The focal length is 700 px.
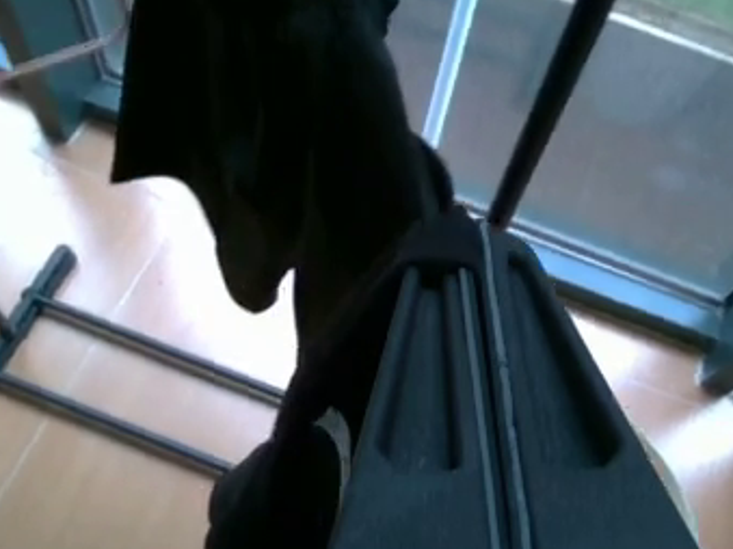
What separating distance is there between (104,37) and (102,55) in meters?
0.047

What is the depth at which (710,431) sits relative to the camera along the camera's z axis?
59.74 inches

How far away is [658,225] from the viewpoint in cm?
136.4

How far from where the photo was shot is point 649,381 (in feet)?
5.049

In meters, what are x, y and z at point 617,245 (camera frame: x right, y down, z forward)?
(0.538, -0.064, 1.462)

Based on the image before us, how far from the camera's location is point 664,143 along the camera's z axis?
1.169m

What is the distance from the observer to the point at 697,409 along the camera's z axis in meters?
1.531

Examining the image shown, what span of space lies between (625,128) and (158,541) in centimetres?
106.8

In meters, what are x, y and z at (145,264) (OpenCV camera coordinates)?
(-0.439, -0.020, 1.431)

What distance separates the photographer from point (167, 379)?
133.2 centimetres

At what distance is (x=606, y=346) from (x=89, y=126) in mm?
1244

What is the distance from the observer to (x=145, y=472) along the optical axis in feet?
4.122

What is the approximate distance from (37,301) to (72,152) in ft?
1.174

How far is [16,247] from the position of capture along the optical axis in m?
1.415

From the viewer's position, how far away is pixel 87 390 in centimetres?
130.7

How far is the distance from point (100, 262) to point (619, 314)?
1.114 metres

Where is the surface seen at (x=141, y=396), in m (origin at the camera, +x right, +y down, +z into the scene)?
(-0.412, 0.224, 1.312)

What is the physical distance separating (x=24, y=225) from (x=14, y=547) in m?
0.613
